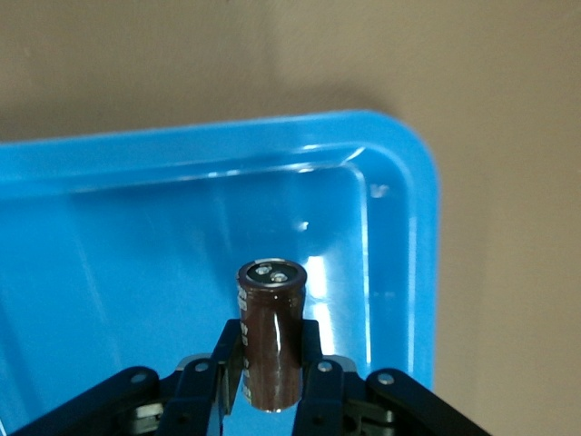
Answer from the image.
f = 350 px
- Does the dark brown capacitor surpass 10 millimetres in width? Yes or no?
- Yes.
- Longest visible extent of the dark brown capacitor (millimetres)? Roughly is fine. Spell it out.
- Sixty-six millimetres.
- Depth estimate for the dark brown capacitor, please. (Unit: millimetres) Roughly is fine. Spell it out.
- One hundred forty-two millimetres.
